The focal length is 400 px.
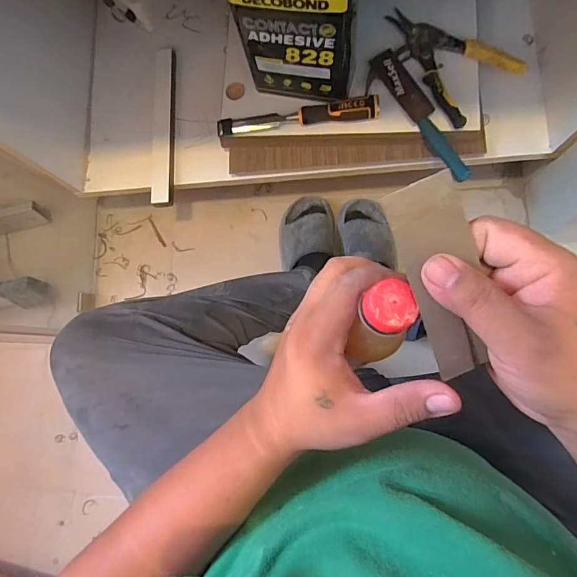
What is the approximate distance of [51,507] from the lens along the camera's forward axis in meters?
0.86

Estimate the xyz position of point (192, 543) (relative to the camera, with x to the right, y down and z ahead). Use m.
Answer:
(-0.069, 0.183, 0.285)

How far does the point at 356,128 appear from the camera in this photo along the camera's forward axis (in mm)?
669

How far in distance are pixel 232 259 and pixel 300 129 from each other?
1.054ft

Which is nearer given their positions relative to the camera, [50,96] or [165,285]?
[50,96]

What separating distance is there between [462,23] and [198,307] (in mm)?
663

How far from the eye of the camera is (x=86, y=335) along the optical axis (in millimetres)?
484

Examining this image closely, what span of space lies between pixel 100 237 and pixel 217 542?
779mm

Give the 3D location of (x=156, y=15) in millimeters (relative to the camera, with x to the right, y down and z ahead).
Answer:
(-267, -552, 795)

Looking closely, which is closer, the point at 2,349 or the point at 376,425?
the point at 376,425

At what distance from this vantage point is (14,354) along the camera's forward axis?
0.89 metres

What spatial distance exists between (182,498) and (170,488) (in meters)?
0.01

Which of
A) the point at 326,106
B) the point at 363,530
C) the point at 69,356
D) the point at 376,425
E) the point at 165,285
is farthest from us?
the point at 165,285

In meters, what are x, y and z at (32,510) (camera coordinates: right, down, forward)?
(-0.560, 0.486, 0.868)

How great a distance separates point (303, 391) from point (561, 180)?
0.69m

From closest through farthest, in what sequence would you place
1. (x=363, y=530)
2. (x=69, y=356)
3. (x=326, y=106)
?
(x=363, y=530) < (x=69, y=356) < (x=326, y=106)

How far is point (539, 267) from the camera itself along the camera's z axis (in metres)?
0.20

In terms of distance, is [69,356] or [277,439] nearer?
[277,439]

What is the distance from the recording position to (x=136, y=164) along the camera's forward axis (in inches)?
29.48

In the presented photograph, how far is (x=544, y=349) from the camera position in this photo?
0.19m

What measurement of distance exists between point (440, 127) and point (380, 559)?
0.64m

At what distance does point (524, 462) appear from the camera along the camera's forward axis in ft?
1.31

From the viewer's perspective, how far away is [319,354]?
0.24 meters
